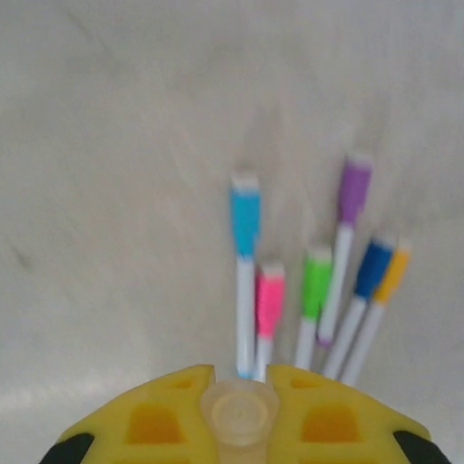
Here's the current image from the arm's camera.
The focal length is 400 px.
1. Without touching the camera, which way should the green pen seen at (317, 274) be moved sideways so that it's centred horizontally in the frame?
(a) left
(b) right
a
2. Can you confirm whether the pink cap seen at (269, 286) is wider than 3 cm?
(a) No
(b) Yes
a
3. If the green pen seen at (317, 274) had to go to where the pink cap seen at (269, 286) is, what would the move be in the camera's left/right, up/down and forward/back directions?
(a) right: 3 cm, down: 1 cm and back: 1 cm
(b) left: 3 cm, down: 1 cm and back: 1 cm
b
